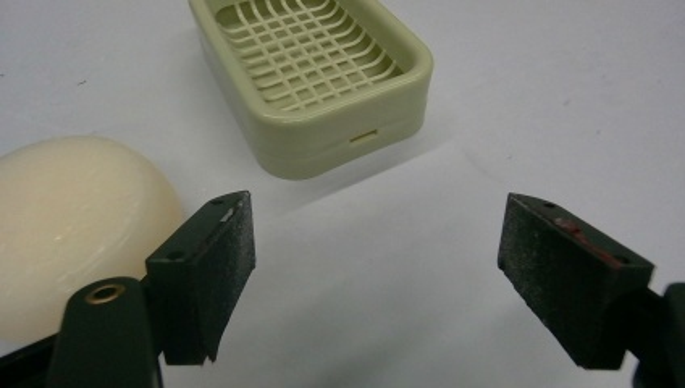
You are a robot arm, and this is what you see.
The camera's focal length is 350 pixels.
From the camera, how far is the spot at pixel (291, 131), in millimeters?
132 mm.
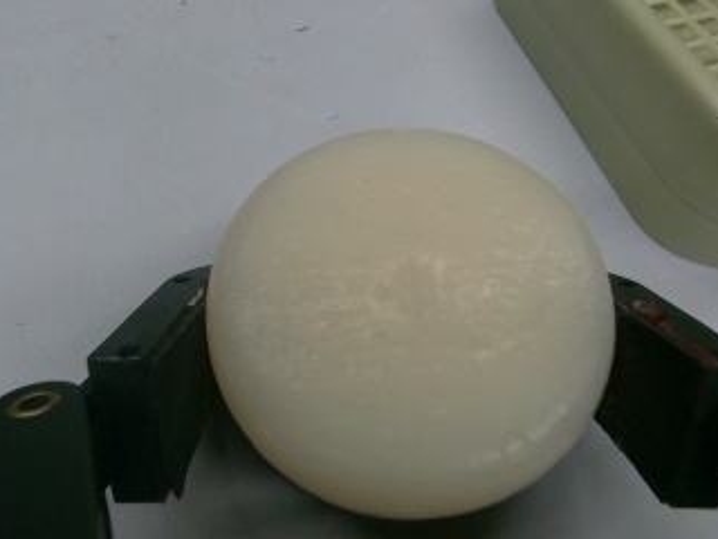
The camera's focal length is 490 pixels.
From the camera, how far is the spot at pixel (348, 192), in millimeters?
75 mm.
